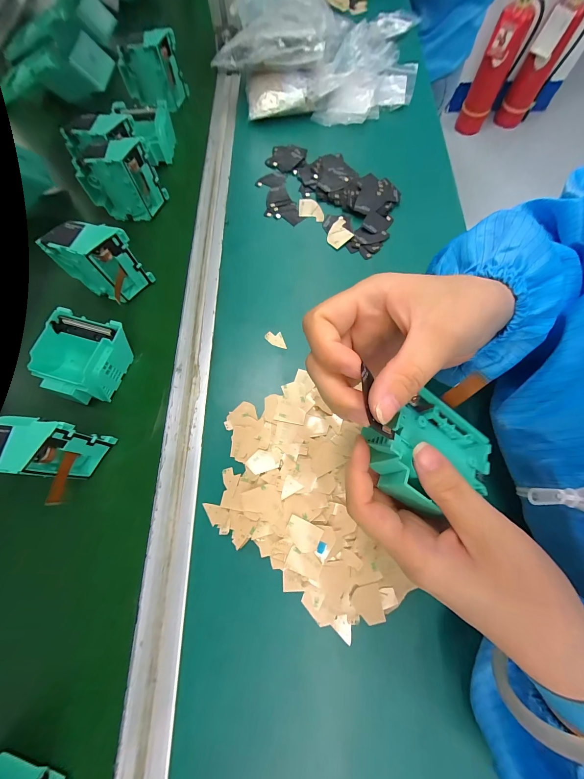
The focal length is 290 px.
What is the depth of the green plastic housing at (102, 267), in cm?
31.5
